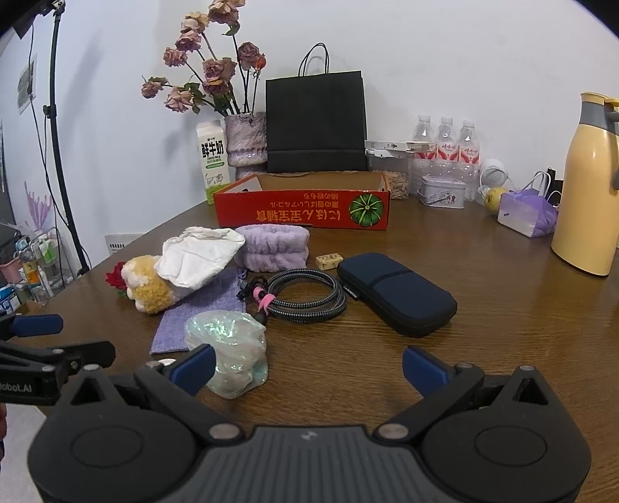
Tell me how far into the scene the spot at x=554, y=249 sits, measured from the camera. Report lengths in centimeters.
That's 38.4 centimeters.
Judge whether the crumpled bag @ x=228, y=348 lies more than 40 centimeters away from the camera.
No.
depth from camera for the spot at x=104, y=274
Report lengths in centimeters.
Roughly 40.9 centimeters from the viewpoint.
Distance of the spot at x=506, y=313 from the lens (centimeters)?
About 26.6 centimeters.
